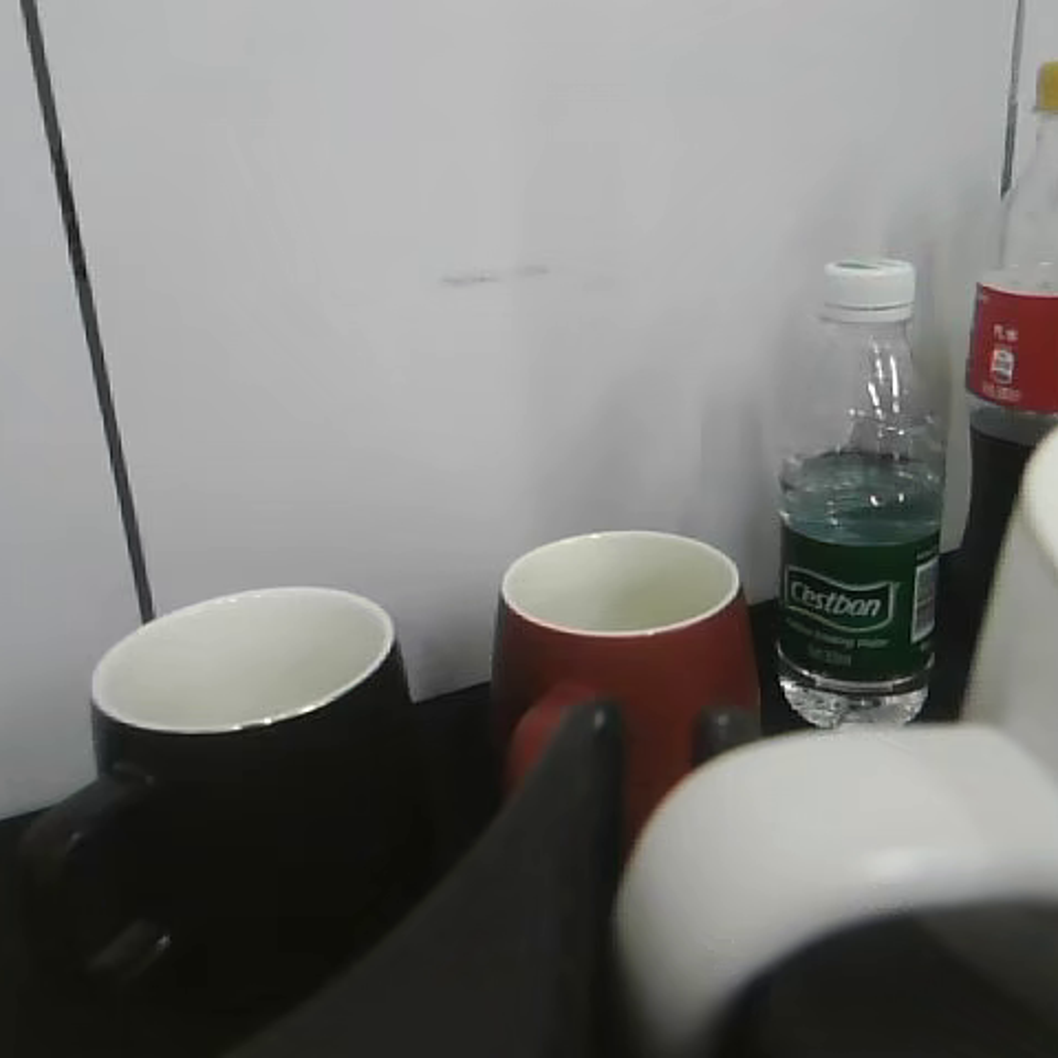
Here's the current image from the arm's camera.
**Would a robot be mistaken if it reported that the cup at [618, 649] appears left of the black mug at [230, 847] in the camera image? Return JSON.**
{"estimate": "yes"}

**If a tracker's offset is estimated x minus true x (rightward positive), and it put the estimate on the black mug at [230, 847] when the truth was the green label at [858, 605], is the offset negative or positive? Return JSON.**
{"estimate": "negative"}

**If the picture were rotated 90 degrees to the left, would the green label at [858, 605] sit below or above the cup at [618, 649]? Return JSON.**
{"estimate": "above"}

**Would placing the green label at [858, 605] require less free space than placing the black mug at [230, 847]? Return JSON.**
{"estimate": "yes"}

